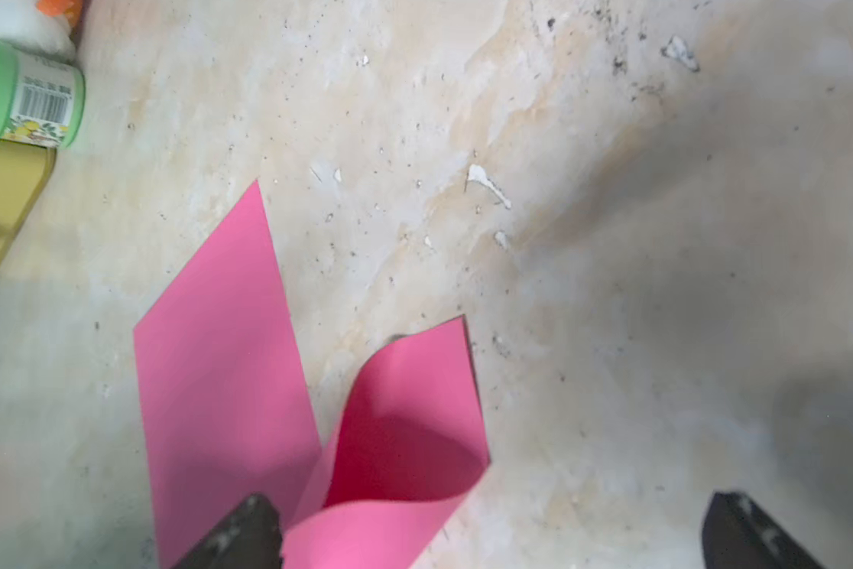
From the tips of the fingers, how far is it to the paper near [229, 442]?
~18.2cm
